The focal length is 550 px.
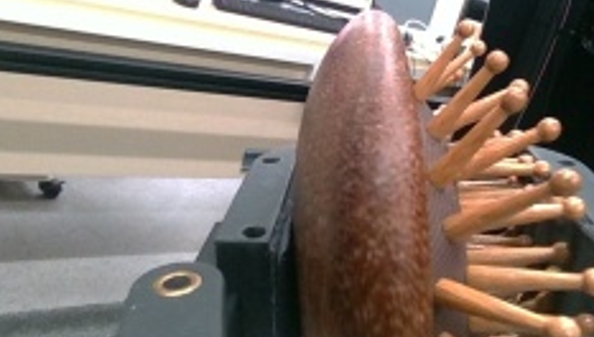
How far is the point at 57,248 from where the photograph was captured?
1623mm

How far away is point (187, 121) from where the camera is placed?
1406 millimetres

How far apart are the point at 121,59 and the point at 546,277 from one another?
964 mm

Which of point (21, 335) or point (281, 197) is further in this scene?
point (21, 335)

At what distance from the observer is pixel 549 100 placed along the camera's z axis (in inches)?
52.74

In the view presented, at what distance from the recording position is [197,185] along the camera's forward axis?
213.6cm

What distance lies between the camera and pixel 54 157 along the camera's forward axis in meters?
1.339

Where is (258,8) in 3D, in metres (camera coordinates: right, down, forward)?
(-0.100, -0.436, 1.518)

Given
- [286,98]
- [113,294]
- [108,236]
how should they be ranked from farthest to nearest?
[108,236], [113,294], [286,98]

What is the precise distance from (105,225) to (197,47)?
777mm

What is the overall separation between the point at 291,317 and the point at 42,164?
4.526 feet

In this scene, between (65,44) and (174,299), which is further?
(65,44)

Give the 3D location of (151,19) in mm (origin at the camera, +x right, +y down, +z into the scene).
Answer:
(-309, -323, 1222)

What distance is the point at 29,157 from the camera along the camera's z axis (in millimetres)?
1318

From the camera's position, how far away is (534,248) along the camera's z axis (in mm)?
91

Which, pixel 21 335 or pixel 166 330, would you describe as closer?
pixel 166 330

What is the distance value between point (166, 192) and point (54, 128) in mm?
756

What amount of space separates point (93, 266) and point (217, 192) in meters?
0.620

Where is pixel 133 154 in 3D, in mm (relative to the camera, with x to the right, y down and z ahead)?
(-395, -35, 1403)

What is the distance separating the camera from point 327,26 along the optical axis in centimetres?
156.2

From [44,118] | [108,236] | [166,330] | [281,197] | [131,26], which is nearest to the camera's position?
[166,330]

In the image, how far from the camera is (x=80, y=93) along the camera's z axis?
1279 millimetres

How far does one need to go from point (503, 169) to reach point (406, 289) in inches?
2.12
